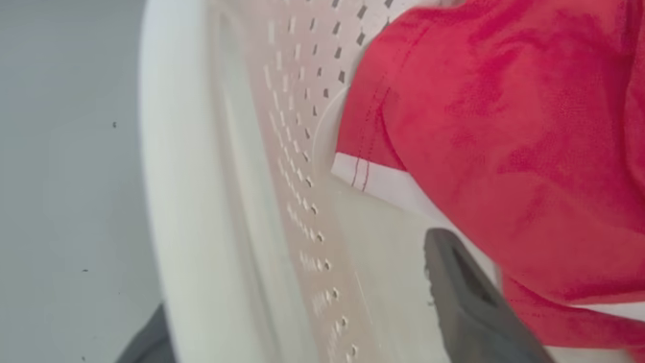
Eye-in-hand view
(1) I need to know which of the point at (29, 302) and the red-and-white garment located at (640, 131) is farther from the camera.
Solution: The point at (29, 302).
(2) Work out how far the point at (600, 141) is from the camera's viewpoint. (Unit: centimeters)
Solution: 19.9 centimeters.
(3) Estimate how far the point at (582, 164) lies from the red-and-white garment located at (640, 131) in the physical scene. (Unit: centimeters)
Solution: 2.6 centimeters.
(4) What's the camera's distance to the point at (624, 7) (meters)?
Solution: 0.196 meters.
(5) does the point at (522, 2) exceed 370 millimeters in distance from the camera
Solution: No.
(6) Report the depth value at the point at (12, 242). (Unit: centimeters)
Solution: 23.2 centimeters.
